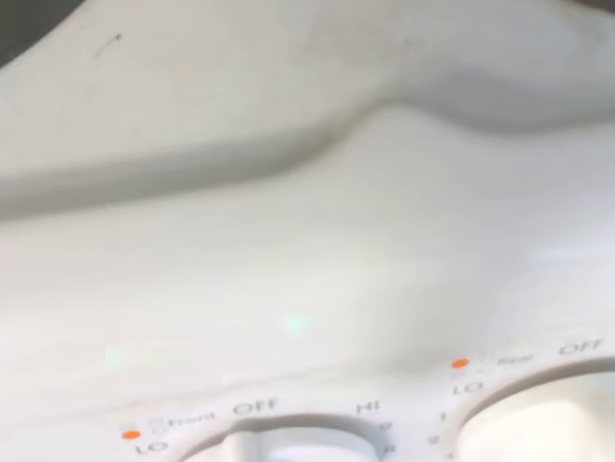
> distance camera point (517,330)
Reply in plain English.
0.175 metres from the camera.
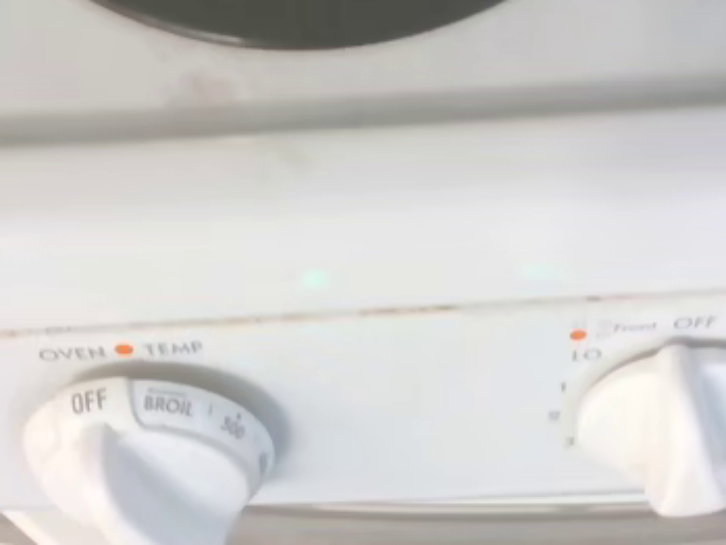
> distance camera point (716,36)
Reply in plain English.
0.278 metres from the camera.
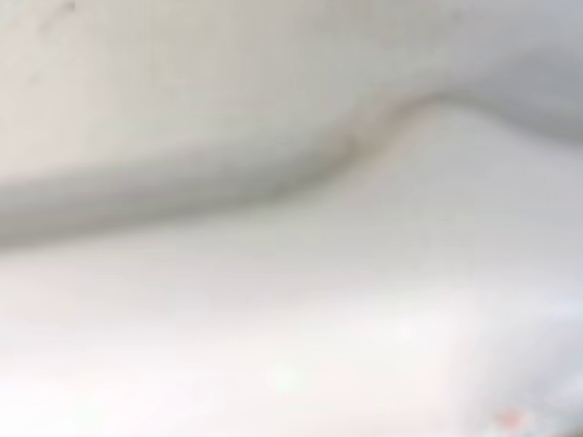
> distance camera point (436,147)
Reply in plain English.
0.130 metres from the camera.
